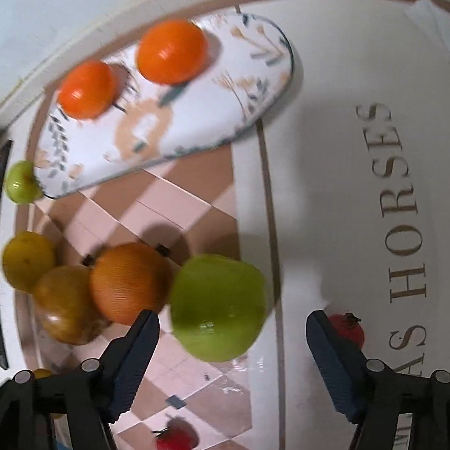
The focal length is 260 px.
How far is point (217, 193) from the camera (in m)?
0.17
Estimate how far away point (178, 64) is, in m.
0.15
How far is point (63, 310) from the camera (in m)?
0.14
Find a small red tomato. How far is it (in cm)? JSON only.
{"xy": [349, 327], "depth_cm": 12.4}
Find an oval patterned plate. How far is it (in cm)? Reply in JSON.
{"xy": [154, 122], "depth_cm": 18.9}
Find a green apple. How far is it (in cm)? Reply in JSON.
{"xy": [218, 294], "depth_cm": 12.3}
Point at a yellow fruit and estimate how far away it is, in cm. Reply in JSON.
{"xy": [28, 256], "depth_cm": 17.7}
